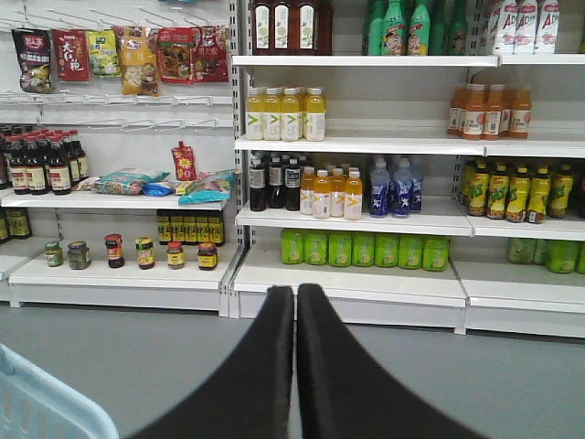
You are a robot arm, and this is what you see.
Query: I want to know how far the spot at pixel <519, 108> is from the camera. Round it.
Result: about 1.7 m
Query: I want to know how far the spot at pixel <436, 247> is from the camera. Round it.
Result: about 1.8 m
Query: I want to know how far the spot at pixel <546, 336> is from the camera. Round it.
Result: about 1.7 m
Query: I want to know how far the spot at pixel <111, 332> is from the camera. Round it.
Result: about 1.7 m
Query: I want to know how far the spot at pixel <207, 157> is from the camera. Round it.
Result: about 2.0 m
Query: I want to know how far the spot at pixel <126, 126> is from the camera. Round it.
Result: about 2.0 m
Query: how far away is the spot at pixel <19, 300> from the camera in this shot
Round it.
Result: about 1.9 m
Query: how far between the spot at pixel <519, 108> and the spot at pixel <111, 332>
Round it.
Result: about 1.7 m
